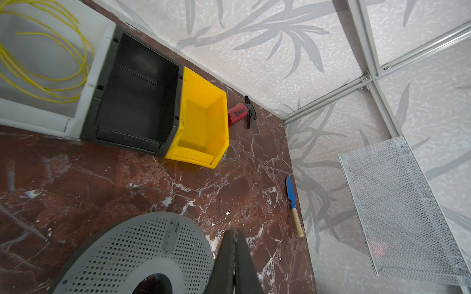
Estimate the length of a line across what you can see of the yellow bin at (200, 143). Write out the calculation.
True size ≈ 18.4 cm
Edge pixels: (194, 163), (211, 83)
Size in the image = √((211 - 194)² + (163 - 83)²) = 82 px
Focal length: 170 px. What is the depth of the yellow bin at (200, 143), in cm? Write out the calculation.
Distance = focal length × true size / size in the image = 170 × 18.4 / 82 = 38.1 cm
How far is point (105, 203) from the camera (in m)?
0.256
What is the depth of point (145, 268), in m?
0.212
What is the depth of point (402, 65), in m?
0.584
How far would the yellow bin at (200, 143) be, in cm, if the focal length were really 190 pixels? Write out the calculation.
Distance = focal length × true size / size in the image = 190 × 18.4 / 82 = 42.6 cm
